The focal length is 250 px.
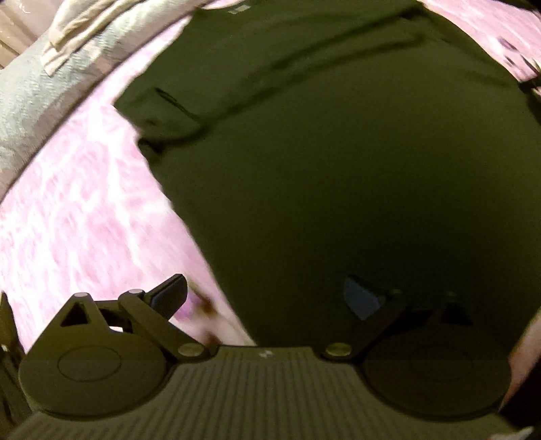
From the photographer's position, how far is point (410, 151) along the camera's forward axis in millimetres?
191

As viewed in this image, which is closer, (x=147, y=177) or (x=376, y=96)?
(x=376, y=96)

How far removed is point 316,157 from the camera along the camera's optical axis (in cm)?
20.7

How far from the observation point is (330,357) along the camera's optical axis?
0.058 meters

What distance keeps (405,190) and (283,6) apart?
12.55 inches

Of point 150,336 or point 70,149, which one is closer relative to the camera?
point 150,336

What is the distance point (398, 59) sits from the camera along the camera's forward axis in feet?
0.723

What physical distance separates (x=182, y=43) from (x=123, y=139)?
0.174 m

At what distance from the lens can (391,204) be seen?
0.601 feet

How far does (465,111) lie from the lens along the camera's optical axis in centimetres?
18.8

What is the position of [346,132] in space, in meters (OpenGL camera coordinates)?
(0.070, 0.076, -0.208)

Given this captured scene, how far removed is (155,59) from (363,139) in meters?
0.334

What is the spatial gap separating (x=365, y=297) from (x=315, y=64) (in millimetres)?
243

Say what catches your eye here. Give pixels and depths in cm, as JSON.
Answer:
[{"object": "dark shirt", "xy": [338, 169], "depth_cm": 20.1}]

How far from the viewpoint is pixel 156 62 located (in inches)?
11.89

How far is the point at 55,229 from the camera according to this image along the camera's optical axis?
0.284m

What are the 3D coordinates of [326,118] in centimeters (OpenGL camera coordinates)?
(5.4, 9.1, -21.6)

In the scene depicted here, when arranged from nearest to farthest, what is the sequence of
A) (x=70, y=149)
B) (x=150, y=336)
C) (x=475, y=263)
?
1. (x=150, y=336)
2. (x=475, y=263)
3. (x=70, y=149)
